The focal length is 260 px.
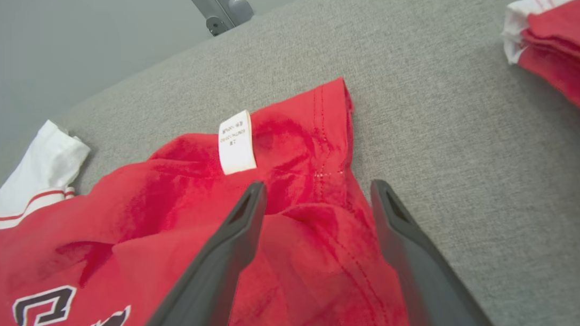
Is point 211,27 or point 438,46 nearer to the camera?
point 438,46

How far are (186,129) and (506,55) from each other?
21.9cm

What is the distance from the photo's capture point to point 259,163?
5.92 inches

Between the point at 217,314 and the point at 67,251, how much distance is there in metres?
0.162

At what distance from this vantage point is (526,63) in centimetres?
11.9

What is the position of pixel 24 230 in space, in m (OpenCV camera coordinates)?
(-0.200, 0.051, 0.202)

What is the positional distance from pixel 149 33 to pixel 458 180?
660 mm

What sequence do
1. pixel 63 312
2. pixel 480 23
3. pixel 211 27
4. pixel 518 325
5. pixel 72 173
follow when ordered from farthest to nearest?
1. pixel 211 27
2. pixel 72 173
3. pixel 63 312
4. pixel 480 23
5. pixel 518 325

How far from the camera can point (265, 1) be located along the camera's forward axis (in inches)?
21.70

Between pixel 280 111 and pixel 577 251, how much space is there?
153mm

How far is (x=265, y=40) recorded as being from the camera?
0.238 metres

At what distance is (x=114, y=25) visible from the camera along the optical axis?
560 mm

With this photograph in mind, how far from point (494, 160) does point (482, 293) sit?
0.063 metres

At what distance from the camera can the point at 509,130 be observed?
12.5 cm

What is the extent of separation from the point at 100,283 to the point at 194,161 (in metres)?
0.103

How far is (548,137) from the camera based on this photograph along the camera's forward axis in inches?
4.61

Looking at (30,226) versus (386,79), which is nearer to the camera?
(386,79)

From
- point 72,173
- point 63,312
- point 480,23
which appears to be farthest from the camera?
point 72,173

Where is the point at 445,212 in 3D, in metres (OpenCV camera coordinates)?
(0.075, 0.024, 0.121)

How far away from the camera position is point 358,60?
7.18 inches

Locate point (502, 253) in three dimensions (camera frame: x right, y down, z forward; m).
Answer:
(0.092, 0.039, 0.106)

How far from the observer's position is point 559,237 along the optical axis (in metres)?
0.100

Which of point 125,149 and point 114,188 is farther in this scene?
point 125,149
